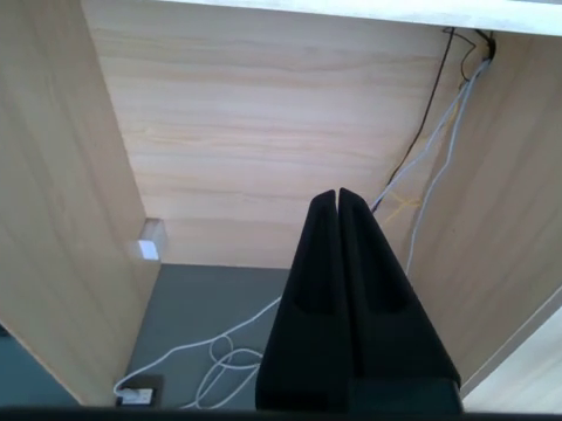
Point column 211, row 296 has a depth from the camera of 114.5 centimeters.
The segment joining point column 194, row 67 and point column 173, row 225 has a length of 47.2 centimeters.
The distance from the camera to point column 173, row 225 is 110.4 centimeters.
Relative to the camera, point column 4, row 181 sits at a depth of 57.5 centimeters.
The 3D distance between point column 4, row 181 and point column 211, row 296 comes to 66.7 centimeters.
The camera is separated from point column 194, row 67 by 78.7 centimeters.
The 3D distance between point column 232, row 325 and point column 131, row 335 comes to 25.8 centimeters.
